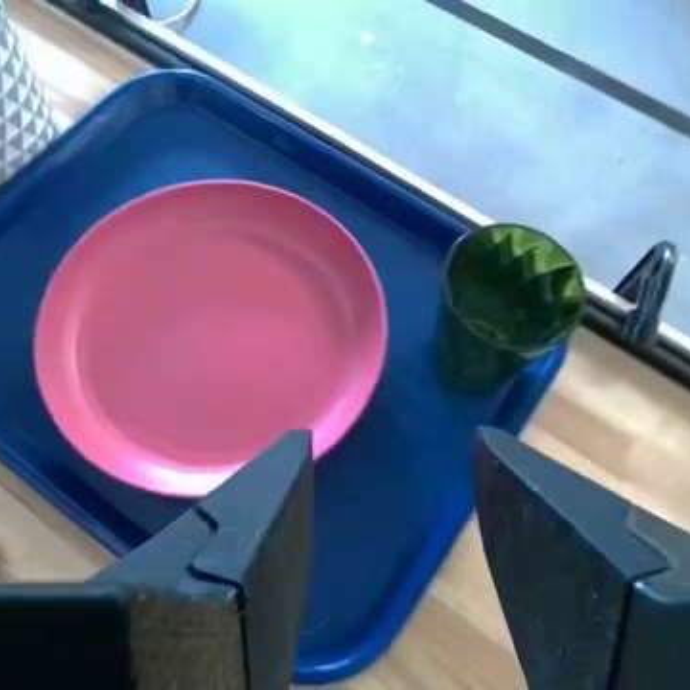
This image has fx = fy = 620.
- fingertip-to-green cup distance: 13.8 inches
